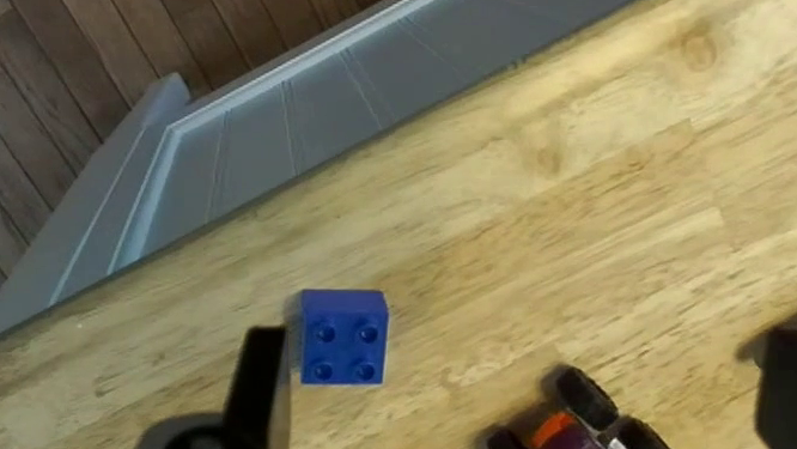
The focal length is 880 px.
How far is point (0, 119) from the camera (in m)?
1.194
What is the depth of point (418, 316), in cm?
35.2
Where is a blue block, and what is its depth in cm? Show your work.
Location: (342, 315)
Opposite edges: (344, 290), (344, 383)
Size in pixels = 383 − 290 = 93 px
Real size ≈ 3.5 cm
Depth = focal length × real size / size in pixels = 880 × 3.5 / 93 = 33.1 cm
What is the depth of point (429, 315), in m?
0.353
